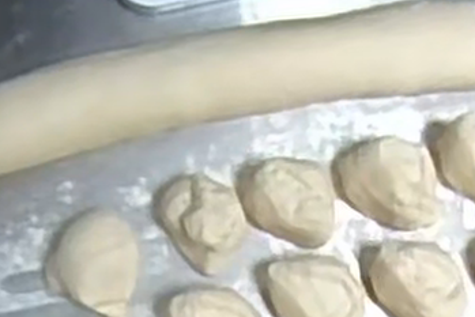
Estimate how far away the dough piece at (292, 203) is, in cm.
54.9
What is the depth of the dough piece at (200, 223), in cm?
54.2
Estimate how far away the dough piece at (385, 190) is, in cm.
55.1
